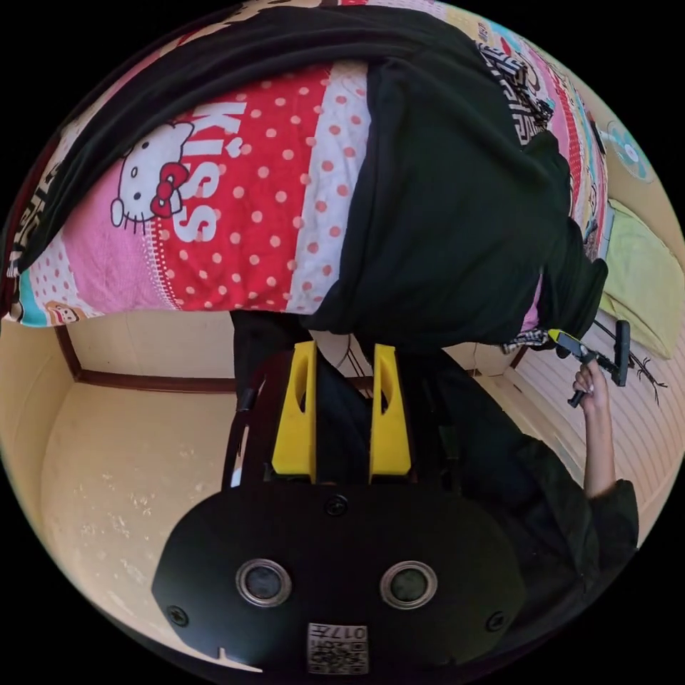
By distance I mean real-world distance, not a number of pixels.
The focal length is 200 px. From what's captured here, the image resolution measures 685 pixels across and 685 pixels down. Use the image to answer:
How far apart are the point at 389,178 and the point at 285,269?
0.122 meters

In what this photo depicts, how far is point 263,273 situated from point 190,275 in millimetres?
74

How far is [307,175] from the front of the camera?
12.6 centimetres

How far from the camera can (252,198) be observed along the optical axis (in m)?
0.123

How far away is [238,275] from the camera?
164mm

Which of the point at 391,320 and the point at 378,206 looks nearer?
the point at 378,206

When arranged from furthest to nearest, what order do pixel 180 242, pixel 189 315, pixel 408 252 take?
pixel 189 315 > pixel 408 252 > pixel 180 242

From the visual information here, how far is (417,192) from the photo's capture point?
0.457 ft

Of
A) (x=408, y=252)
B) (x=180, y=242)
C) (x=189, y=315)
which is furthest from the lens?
(x=189, y=315)

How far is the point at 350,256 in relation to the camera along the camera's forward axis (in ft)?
0.570

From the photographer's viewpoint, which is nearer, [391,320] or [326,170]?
[326,170]

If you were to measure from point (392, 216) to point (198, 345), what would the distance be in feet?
4.014

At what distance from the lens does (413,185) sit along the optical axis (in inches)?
5.29

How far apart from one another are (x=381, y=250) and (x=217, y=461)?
3.585 ft

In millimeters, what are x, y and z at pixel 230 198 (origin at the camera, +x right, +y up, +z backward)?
(-91, 119, -118)

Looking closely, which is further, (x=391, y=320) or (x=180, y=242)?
(x=391, y=320)

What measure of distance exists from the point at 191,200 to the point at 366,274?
0.569ft

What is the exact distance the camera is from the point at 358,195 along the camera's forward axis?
143 mm

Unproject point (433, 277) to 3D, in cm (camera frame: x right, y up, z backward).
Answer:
(9.5, 7.8, -19.9)

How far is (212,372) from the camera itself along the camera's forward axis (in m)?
1.109

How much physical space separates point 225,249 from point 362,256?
0.123m

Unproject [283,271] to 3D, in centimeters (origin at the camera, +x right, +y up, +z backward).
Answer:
(-5.7, 7.1, -17.2)

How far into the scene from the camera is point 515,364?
204.0 cm
